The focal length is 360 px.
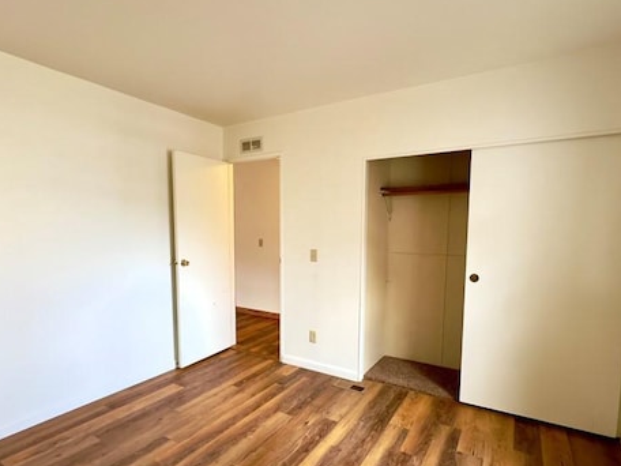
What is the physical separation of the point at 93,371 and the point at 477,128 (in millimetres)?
3249

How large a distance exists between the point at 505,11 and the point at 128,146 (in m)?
2.60

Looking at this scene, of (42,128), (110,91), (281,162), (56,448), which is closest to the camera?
(56,448)

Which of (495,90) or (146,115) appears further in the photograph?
(146,115)

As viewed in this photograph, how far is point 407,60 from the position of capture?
7.75 feet

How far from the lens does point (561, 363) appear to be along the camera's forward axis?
230 cm

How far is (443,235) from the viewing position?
334 cm

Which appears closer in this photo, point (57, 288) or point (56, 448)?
point (56, 448)

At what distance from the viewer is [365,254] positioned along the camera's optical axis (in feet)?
9.89

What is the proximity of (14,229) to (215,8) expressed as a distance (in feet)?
5.78

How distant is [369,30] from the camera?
2.02 meters

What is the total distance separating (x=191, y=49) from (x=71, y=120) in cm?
104

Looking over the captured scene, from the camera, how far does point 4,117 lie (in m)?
2.16

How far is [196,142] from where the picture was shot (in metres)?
3.47

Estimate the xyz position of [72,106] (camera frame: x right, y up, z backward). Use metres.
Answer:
(-1.64, 0.85, -2.51)

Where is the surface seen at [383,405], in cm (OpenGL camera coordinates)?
(54, -129, -258)

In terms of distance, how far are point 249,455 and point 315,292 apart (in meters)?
1.52

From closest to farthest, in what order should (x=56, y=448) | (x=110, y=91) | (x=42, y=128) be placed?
1. (x=56, y=448)
2. (x=42, y=128)
3. (x=110, y=91)

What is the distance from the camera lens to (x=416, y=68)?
2476 millimetres

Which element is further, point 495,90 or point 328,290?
point 328,290

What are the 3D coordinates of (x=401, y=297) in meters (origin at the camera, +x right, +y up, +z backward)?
(0.89, -0.66, -3.53)

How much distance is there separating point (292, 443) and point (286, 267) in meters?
1.61

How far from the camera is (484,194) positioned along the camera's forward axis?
8.28 ft
